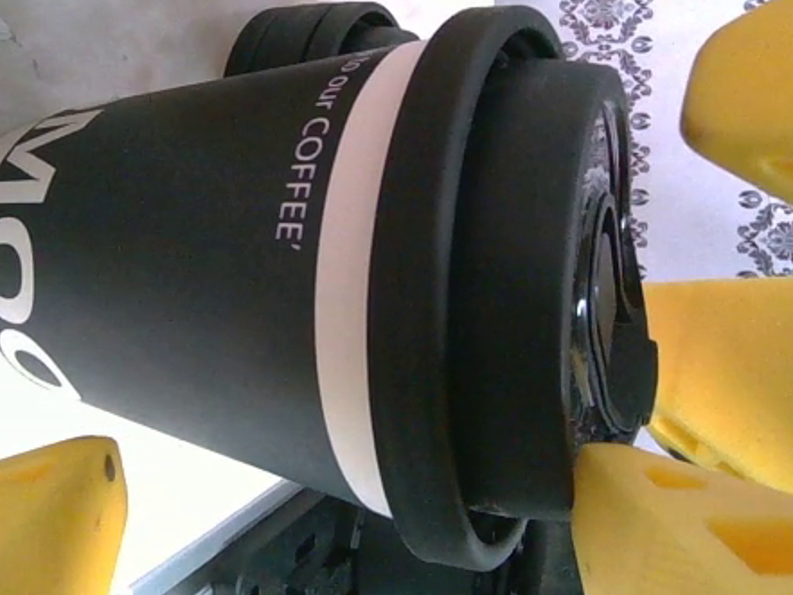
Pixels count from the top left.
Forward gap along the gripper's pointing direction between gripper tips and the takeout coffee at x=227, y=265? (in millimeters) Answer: 16
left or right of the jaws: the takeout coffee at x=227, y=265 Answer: left
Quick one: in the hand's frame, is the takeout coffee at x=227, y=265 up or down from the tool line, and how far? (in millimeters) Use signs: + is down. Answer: -23
